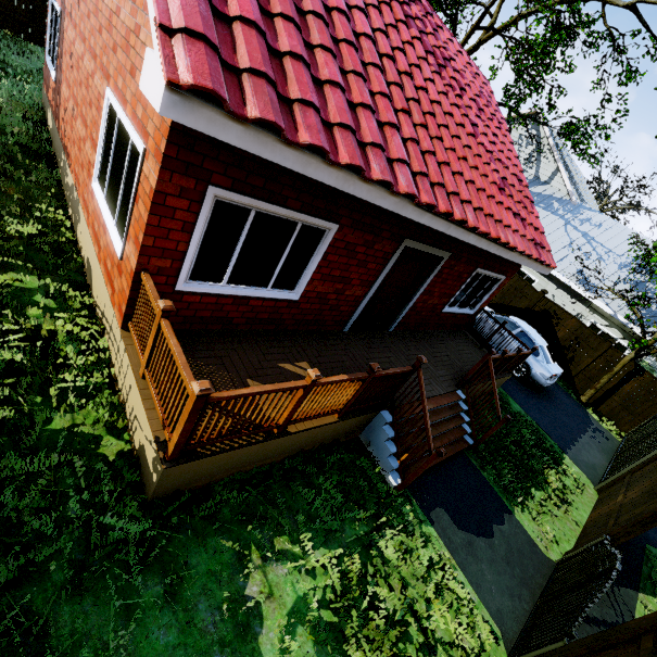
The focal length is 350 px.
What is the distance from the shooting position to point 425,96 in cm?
605

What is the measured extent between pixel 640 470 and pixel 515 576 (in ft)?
17.8

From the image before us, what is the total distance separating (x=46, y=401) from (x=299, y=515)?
329 centimetres

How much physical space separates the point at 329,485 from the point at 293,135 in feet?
14.7

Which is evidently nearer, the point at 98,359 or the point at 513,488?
the point at 98,359

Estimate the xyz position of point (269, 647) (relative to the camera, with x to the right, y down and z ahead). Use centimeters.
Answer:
(-57, 307, 327)

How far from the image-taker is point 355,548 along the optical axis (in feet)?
14.9

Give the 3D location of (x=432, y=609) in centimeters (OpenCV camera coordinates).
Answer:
(136, 368, 446)

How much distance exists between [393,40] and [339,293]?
423cm

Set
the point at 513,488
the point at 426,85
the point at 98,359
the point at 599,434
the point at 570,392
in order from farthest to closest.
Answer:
1. the point at 570,392
2. the point at 599,434
3. the point at 513,488
4. the point at 426,85
5. the point at 98,359

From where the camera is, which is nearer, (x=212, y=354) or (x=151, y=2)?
(x=151, y=2)

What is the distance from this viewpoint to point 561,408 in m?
12.6

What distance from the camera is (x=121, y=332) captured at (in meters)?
4.37

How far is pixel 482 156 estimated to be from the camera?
7.73 meters

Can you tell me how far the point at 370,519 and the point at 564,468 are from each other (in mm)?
7225

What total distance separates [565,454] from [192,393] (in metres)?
11.1

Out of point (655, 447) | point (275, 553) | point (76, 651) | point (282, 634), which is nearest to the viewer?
point (76, 651)

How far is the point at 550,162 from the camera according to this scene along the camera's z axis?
20131mm

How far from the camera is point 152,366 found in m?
3.86

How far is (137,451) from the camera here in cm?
393

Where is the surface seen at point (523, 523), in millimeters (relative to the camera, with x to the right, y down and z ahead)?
(3815, 3825, 6705)

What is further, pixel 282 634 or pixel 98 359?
pixel 98 359

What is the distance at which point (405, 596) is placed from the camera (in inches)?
173
